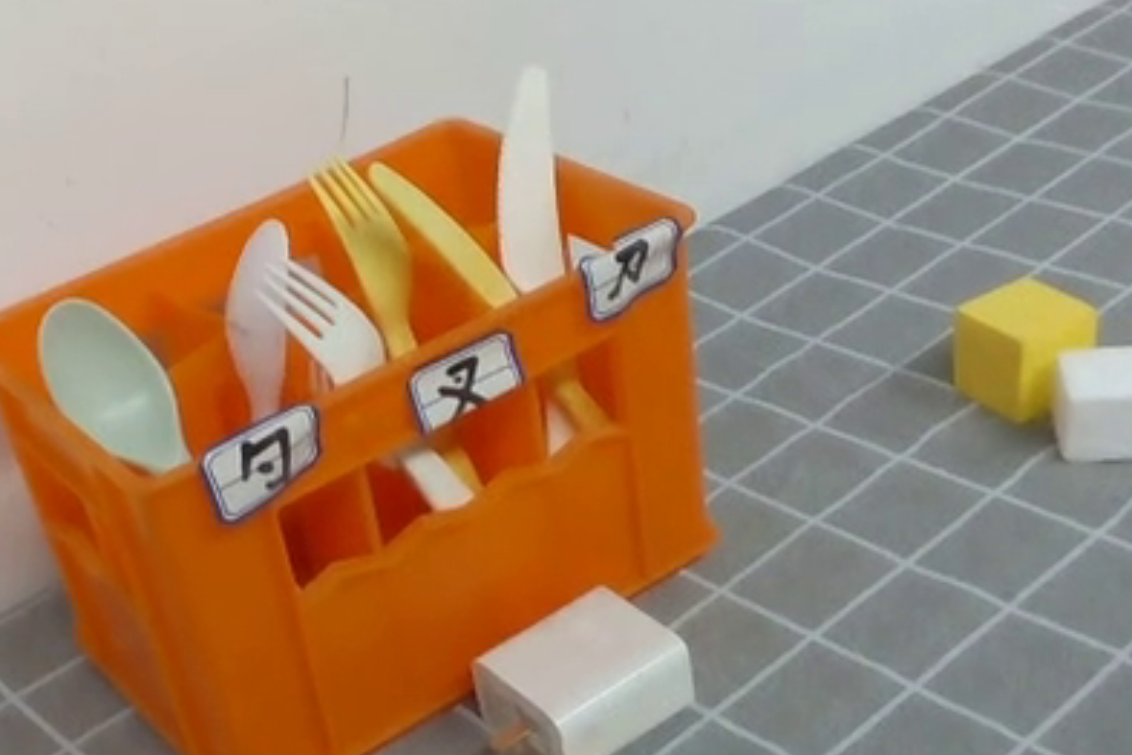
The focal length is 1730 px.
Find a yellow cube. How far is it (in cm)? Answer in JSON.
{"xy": [1015, 329], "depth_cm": 65.5}
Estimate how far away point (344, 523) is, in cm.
52.2
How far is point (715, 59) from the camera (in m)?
0.797
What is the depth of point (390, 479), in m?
0.542
